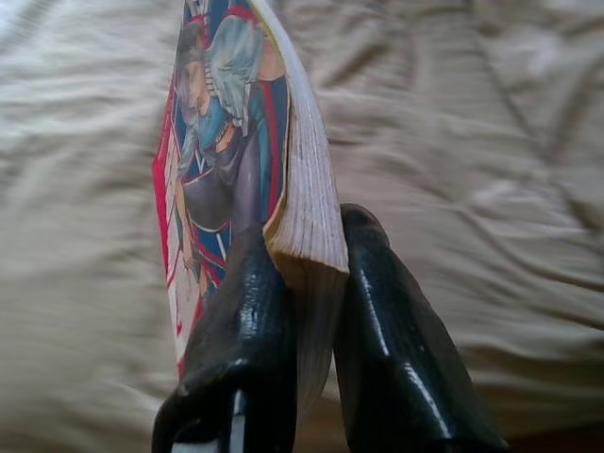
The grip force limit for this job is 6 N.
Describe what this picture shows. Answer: Two shiny black gripper fingers hold a paperback book with a colourful illustrated cover above a wrinkled, light-coloured cloth.
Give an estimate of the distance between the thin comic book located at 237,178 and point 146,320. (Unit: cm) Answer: 22.5 centimeters
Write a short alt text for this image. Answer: A book with an illustrated cover is pinched between black gripper fingers.
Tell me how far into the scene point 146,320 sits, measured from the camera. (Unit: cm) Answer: 30.3 centimeters
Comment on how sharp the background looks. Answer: Blurry and out of focus.
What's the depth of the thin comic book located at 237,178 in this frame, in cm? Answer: 12.5 centimeters
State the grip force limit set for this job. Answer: The grip force limit is 6 N.
